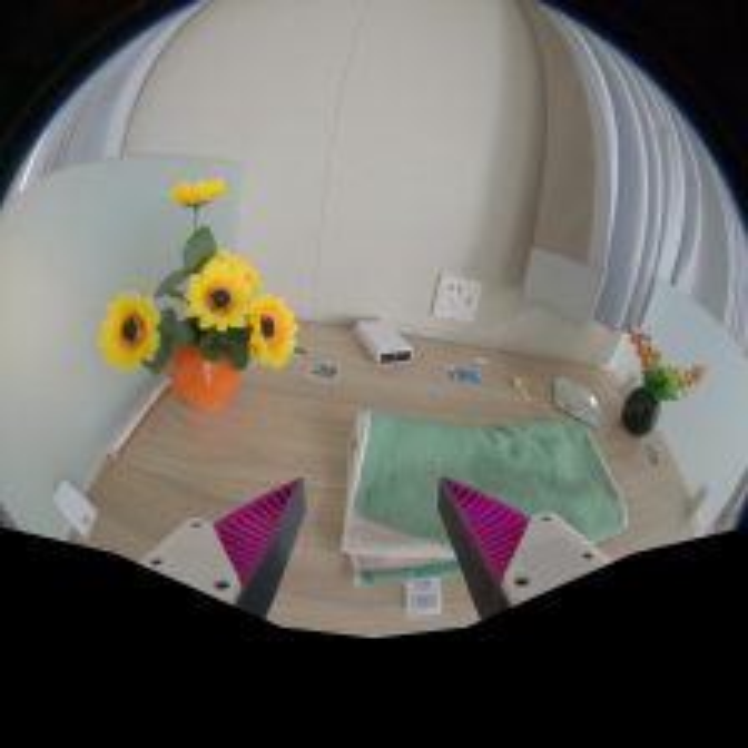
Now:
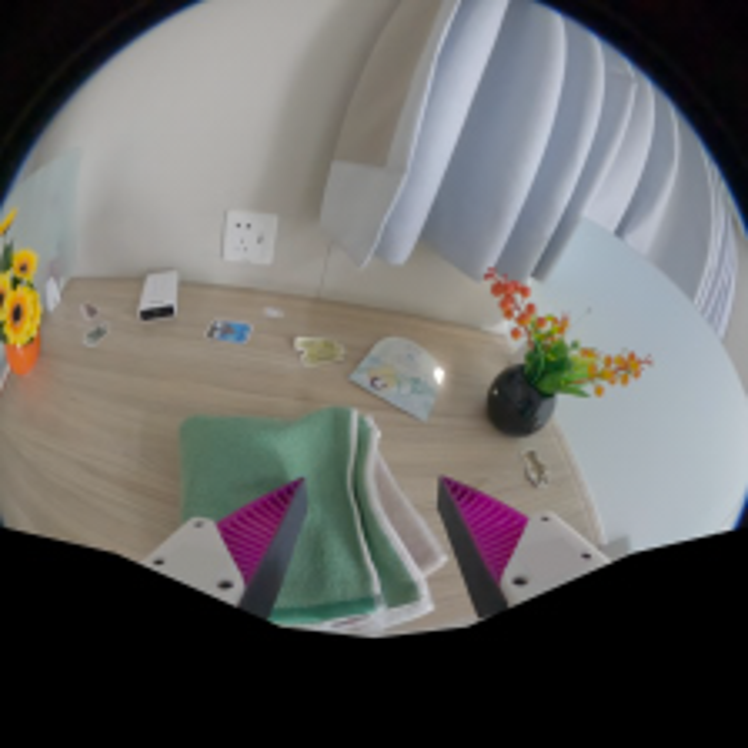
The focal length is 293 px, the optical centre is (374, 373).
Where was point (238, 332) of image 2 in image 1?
[470, 375]
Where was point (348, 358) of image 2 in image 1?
[547, 393]
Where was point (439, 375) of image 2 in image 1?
[593, 401]
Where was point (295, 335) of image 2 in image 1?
[512, 377]
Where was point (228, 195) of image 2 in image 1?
[444, 261]
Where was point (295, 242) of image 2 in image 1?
[492, 305]
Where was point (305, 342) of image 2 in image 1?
[519, 382]
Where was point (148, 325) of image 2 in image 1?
[386, 367]
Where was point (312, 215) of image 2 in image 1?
[506, 284]
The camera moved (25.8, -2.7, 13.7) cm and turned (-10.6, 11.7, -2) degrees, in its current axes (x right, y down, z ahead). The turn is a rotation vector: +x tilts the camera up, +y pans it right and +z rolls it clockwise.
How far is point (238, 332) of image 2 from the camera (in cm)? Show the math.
In image 1: (470, 375)
Lens distortion: too large to triangulate
Depth by eye: about 37.6 cm
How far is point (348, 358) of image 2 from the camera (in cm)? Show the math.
In image 1: (547, 393)
Lens distortion: too large to triangulate
Depth by eye: about 40.6 cm
